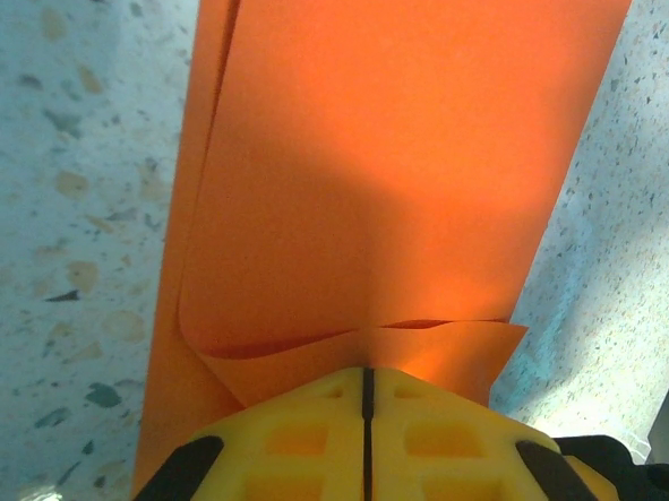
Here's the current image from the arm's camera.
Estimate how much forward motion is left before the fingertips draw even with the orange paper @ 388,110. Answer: Roughly 0.008 meters.
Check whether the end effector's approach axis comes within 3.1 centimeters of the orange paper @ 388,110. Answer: Nope.
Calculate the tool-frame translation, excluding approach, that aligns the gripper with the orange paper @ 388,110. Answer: 0.003 meters right / 0.057 meters up.
